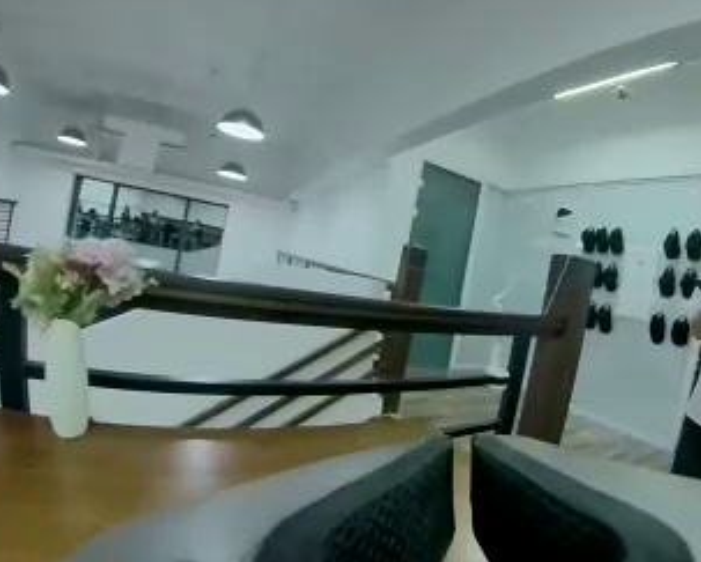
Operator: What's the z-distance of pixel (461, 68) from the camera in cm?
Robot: 193cm.
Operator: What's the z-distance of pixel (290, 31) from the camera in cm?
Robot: 335cm.
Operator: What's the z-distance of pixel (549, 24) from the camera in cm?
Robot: 127cm.
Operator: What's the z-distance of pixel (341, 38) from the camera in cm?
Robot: 333cm.
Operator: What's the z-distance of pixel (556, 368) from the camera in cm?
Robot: 118cm.
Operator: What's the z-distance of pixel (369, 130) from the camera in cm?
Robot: 320cm.
